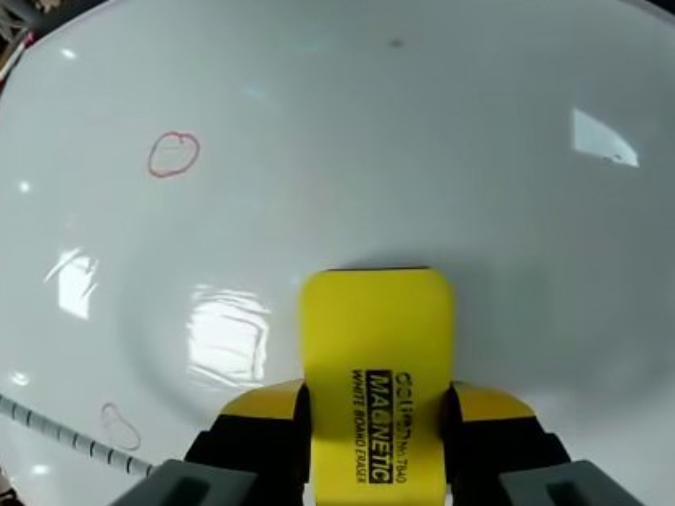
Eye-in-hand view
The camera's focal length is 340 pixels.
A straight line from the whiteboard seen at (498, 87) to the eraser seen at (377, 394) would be 13.2 centimeters long.
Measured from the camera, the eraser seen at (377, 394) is 9.3 centimeters away.
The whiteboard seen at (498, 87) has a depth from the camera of 12.4 centimeters.
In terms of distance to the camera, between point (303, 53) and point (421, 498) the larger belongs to point (303, 53).
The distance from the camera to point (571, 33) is 11.7 centimeters.
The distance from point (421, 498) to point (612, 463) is 11.1 centimeters.
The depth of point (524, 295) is 11.8 centimeters.
